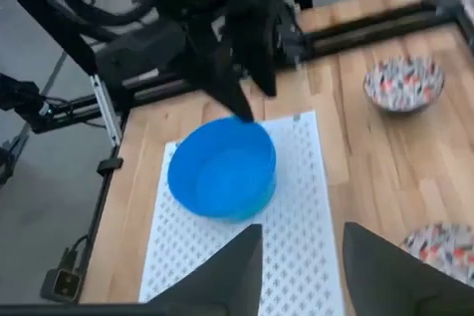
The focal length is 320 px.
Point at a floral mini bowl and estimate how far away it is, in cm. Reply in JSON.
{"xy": [403, 83], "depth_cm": 55.4}
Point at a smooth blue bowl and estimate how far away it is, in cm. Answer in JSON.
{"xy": [224, 158], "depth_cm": 39.7}
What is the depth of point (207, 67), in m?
0.228
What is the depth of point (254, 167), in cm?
37.3
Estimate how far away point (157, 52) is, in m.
0.185
